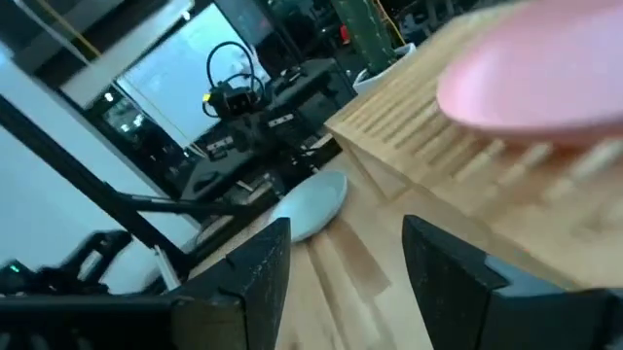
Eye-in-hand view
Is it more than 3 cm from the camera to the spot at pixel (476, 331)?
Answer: yep
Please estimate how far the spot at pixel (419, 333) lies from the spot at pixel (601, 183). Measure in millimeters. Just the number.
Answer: 241
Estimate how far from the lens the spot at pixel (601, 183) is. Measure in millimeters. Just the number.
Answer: 140
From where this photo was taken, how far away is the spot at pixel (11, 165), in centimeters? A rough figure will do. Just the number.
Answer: 235
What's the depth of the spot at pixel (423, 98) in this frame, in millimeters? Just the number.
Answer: 316
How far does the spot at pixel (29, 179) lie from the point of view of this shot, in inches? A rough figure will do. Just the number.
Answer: 95
